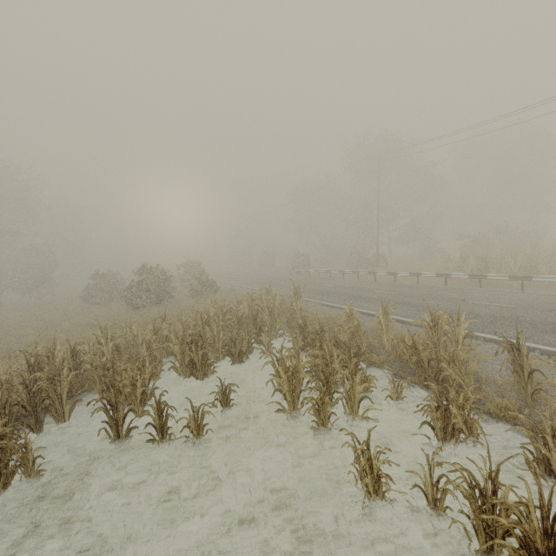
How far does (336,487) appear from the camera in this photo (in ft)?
17.0

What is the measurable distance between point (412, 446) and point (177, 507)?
15.9 feet

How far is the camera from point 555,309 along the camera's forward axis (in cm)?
1033

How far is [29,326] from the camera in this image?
66.7 ft

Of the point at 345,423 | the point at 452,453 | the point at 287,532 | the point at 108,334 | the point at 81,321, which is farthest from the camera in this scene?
the point at 81,321

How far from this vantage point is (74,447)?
6.72 m

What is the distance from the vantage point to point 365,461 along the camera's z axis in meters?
4.16

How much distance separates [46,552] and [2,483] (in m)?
1.61

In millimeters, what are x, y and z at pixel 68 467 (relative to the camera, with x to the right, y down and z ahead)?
(-4625, 4185, 6129)

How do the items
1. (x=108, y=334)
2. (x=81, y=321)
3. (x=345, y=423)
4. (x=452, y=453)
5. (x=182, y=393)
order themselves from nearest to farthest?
(x=452, y=453), (x=345, y=423), (x=182, y=393), (x=108, y=334), (x=81, y=321)

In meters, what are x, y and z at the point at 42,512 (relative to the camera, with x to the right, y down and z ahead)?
(-4.34, 4.33, 5.12)

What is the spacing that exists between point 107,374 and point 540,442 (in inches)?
381

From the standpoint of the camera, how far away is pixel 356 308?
567 inches

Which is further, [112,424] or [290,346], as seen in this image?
[290,346]

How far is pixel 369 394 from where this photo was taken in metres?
7.21

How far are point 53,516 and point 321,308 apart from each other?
41.2 ft

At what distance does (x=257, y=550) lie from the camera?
4.27m

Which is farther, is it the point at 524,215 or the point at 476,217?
the point at 524,215

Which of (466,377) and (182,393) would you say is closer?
(466,377)
